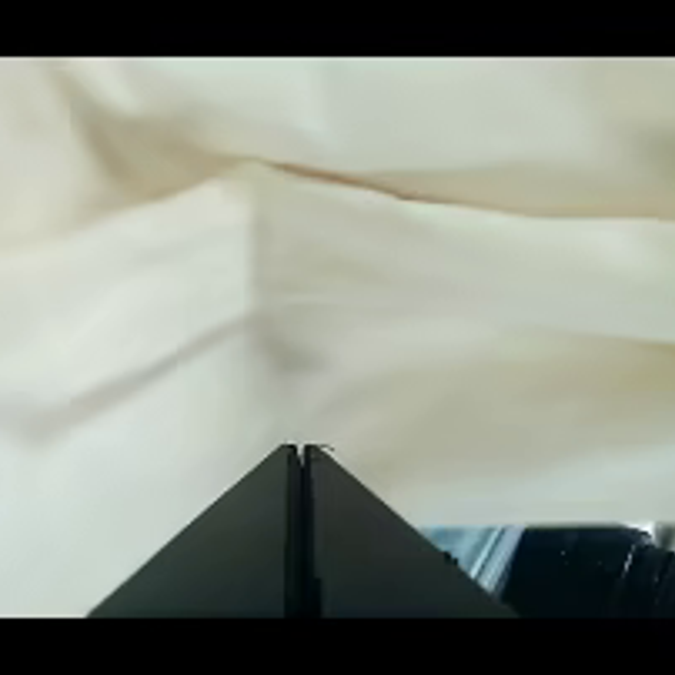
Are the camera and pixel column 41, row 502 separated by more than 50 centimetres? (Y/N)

N

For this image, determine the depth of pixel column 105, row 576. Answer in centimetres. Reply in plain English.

In camera coordinates, pixel column 105, row 576 has a depth of 25.8 centimetres.

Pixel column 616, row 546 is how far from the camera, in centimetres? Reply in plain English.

Pixel column 616, row 546 is at a depth of 53.2 centimetres.

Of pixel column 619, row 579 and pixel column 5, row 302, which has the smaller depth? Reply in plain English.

The nearer to the camera, of pixel column 619, row 579 and pixel column 5, row 302, is pixel column 5, row 302.

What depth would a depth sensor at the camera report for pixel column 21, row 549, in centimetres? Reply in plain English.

The depth of pixel column 21, row 549 is 23.1 centimetres.

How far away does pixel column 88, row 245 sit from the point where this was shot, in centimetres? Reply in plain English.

Along the camera's viewing axis, pixel column 88, row 245 is 22.9 centimetres out.

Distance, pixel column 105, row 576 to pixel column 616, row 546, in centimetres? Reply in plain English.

Pixel column 616, row 546 lies at a distance from pixel column 105, row 576 of about 38.2 centimetres.

